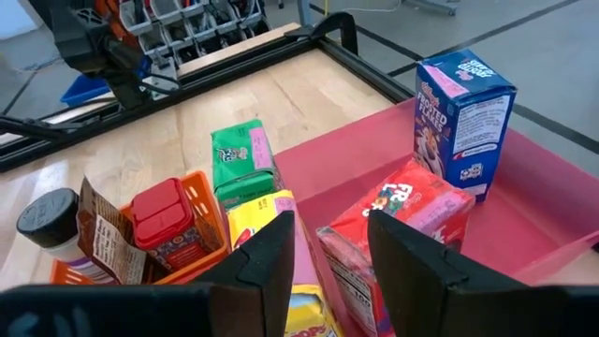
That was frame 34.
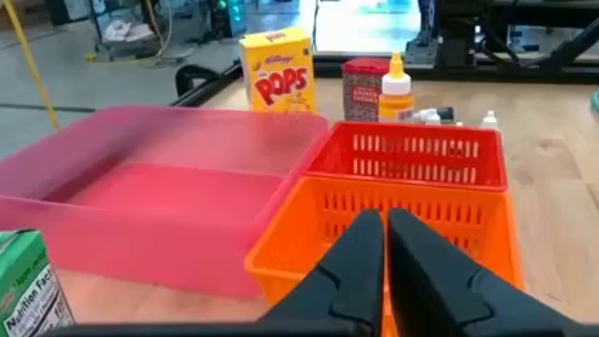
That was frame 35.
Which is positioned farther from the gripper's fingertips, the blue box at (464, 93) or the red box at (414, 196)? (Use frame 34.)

The blue box.

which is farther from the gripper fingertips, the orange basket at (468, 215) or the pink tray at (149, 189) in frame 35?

The pink tray.

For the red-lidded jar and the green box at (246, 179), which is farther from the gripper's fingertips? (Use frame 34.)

The red-lidded jar.

